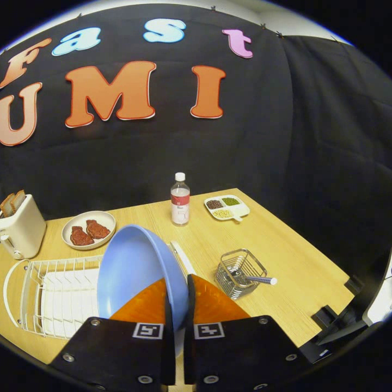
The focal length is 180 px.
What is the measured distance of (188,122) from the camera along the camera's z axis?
2.149ft

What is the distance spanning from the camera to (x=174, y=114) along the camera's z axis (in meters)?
0.617

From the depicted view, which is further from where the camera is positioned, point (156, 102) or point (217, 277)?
point (156, 102)

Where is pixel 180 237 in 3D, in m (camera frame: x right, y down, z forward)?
(-0.046, 0.142, 0.514)

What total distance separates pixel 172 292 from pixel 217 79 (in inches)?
32.10

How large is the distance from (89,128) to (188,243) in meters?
0.572

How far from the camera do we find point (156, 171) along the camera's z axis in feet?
2.304

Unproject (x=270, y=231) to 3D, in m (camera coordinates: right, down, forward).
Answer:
(0.251, 0.131, 0.550)

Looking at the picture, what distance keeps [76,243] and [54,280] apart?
0.149 m

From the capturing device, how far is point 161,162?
696 mm

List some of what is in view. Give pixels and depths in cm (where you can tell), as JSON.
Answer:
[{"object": "light blue plate", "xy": [131, 266], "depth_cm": 20.2}, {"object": "wooden table", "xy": [294, 261], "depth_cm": 41.7}, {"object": "white strip", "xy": [182, 257], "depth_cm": 32.5}, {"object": "wire basket", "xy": [240, 273]}, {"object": "white toaster", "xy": [19, 229]}, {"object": "water bottle", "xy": [180, 200]}]

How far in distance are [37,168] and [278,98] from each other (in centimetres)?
116.9

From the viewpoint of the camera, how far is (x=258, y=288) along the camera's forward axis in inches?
13.55

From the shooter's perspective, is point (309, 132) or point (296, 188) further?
point (296, 188)

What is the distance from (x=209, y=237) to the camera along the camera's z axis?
1.707 feet

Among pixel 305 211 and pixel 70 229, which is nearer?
pixel 70 229

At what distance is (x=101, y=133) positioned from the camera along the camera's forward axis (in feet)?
1.792

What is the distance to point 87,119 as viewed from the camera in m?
0.494
